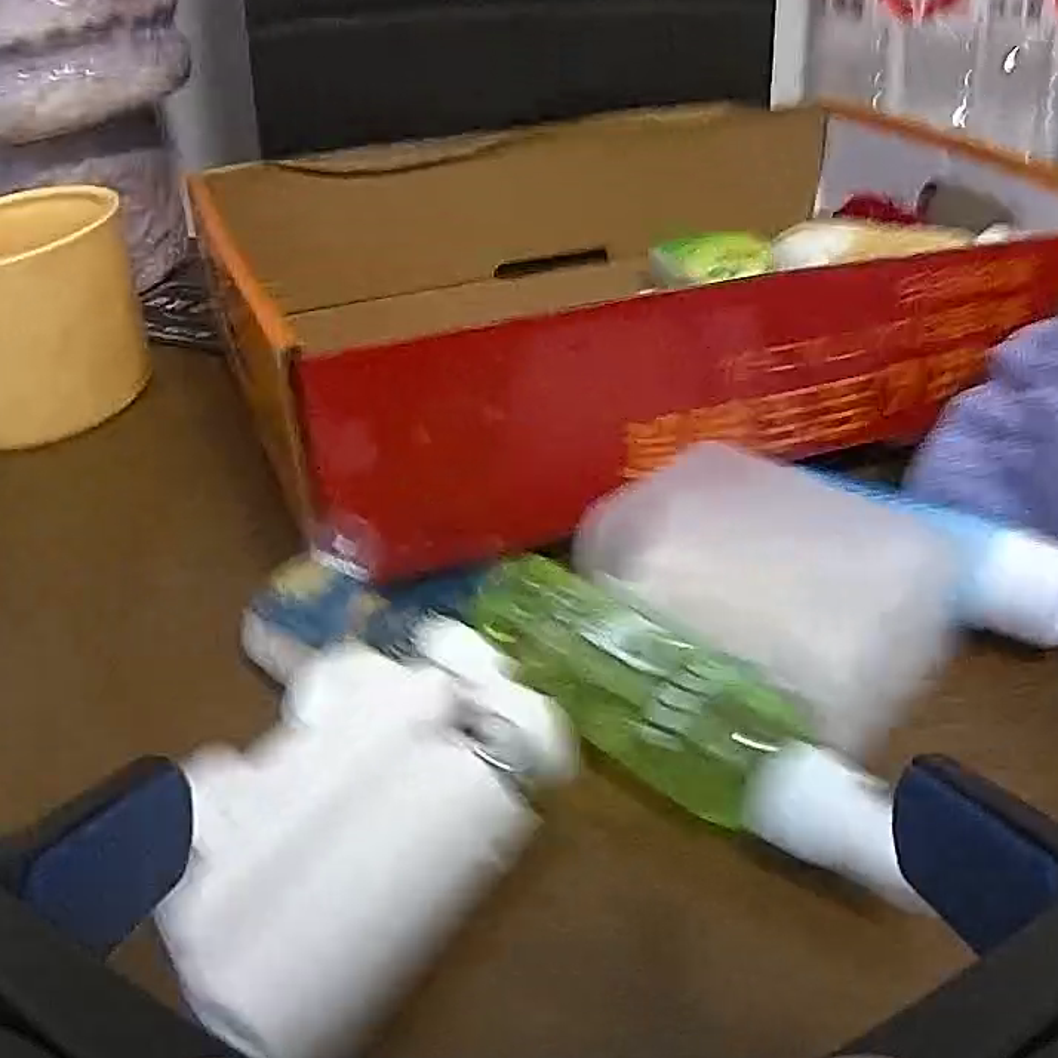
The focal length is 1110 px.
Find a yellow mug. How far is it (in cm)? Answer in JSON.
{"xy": [11, 319], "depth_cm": 36.2}
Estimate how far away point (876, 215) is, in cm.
48.4
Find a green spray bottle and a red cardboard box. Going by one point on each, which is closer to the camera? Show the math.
Green spray bottle: at (648, 697), depth ~ 23.9 cm
Red cardboard box: at (677, 400), depth ~ 30.2 cm
Compare the depths: 23.9 < 30.2
Closer: green spray bottle
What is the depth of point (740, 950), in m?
0.213
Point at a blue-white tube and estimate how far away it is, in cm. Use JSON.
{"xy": [1003, 571], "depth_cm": 27.4}
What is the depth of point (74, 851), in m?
0.105
